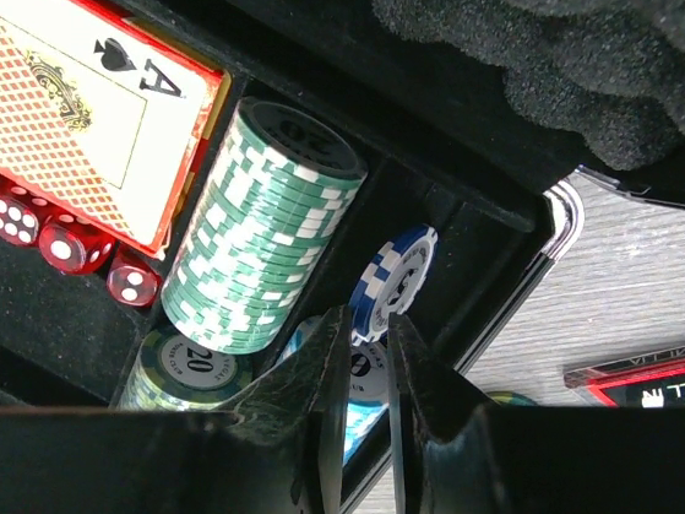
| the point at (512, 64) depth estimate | 11 cm. |
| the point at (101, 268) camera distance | 20 cm. |
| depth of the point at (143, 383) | 18 cm. |
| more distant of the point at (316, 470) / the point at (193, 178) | The point at (193, 178). |
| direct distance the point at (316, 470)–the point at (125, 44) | 13 cm. |
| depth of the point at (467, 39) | 10 cm. |
